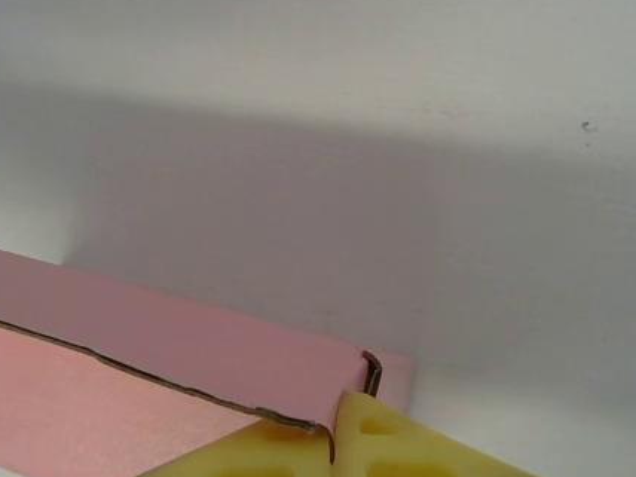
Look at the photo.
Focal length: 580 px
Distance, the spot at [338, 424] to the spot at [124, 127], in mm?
Estimated: 209 millimeters.
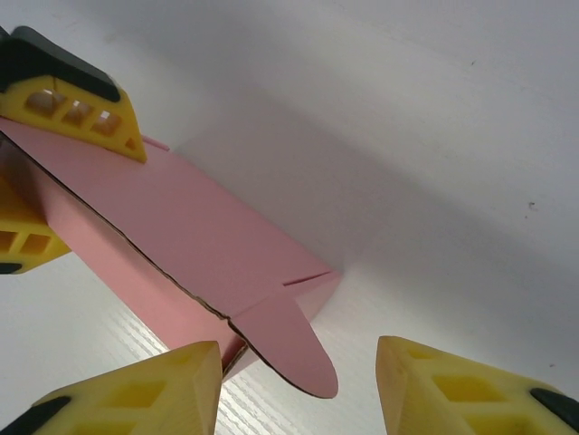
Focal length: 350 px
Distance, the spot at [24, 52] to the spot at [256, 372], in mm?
Estimated: 190 millimeters.
